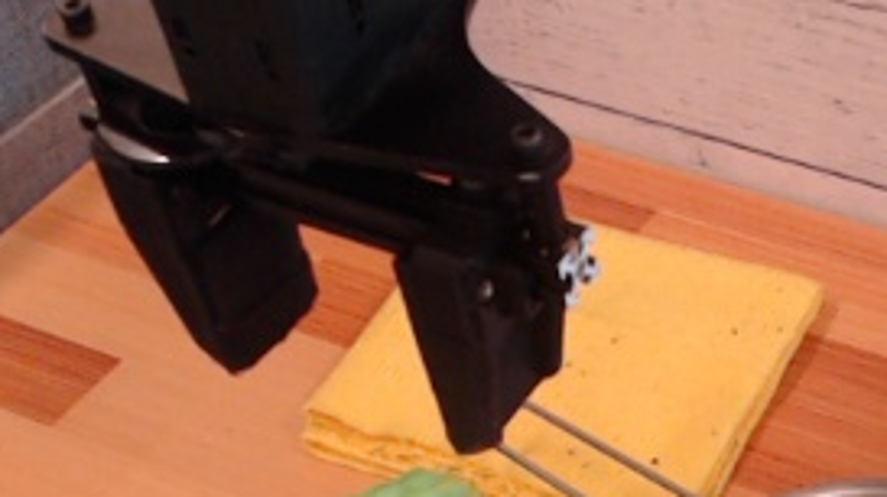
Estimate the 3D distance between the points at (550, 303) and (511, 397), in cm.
3.7
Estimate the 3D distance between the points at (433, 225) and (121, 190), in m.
0.061
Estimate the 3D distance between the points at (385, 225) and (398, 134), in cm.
2.2
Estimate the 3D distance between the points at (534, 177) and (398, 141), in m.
0.025
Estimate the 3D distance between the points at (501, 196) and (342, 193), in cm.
3.3
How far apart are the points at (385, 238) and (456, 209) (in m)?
0.022
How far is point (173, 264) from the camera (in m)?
0.350
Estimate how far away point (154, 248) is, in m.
0.350
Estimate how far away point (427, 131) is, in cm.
30.6
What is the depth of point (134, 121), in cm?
34.0
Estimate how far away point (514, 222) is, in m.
0.315
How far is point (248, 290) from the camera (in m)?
0.367
